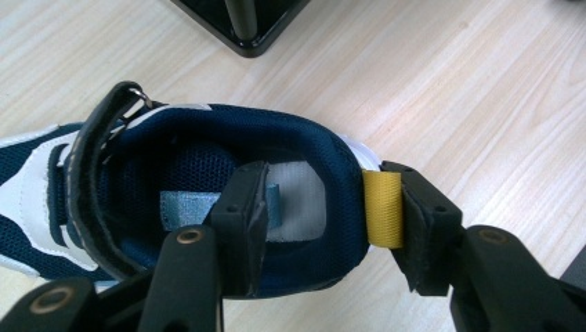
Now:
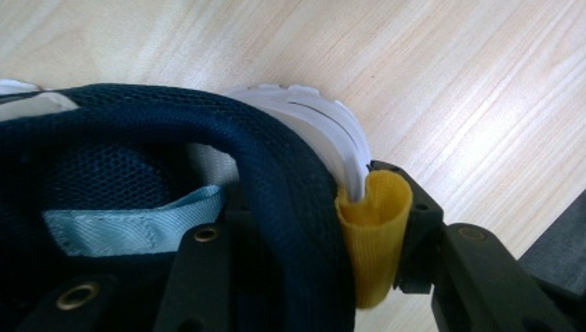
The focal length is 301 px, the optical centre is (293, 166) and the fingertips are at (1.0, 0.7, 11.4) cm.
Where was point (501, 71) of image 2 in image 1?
[493, 127]
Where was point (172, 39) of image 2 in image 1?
[244, 101]
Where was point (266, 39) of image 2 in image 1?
[309, 103]
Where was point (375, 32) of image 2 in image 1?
[388, 99]
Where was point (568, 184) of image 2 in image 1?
[576, 227]
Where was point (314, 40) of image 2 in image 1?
[344, 104]
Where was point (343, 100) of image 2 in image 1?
[366, 145]
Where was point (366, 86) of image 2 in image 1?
[384, 136]
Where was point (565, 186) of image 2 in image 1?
[574, 228]
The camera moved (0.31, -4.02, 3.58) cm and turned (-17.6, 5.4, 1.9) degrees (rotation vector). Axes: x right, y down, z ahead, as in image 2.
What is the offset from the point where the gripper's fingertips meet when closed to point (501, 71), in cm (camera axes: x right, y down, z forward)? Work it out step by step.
Same point in image 1: (493, 127)
Lens distortion: small
Without the rotation = (493, 127) rotated by (17.6, -5.4, -1.9) degrees = (468, 24)
Shift in y = 24 - 71 = -47 px
Pixels from centre = 24 - 166 = -142 px
Depth = (focal length * move down - pixels from centre * move ahead) / shift = (301 * (-4.02) - (-142) * 3.58) / (-47) = (-1210.02 - (-508.36)) / (-47) = -701.66 / (-47) = 14.9 cm
Right of the camera = (x - centre x) * depth / focal length = (501 - 293) * 14.9 / 301 = 10.3 cm
Down from the camera = (y - centre y) * depth / focal length = (71 - 166) * 14.9 / 301 = -4.7 cm
Offset = (right, down, depth) - fingertips = (10.3, -4.7, 14.9) - (1.0, 0.7, 11.4) = (9.3, -5.4, 3.5) cm
Between the fingers? no
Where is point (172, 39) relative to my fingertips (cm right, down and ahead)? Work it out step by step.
Same point in image 1: (244, 101)
Lens distortion: small
Without the rotation = (244, 101) rotated by (17.6, -5.4, -1.9) degrees = (202, -7)
Shift in y = -7 - 39 = -46 px
Pixels from centre = -7 - 166 = -173 px
Depth = (focal length * move down - pixels from centre * move ahead) / shift = (301 * (-4.02) - (-173) * 3.58) / (-46) = (-1210.02 - (-619.34)) / (-46) = -590.68 / (-46) = 12.8 cm
Right of the camera = (x - centre x) * depth / focal length = (172 - 293) * 12.8 / 301 = -5.1 cm
Down from the camera = (y - centre y) * depth / focal length = (39 - 166) * 12.8 / 301 = -5.4 cm
Offset = (right, down, depth) - fingertips = (-5.1, -5.4, 12.8) - (1.0, 0.7, 11.4) = (-6.1, -6.1, 1.4) cm
Between the fingers? no
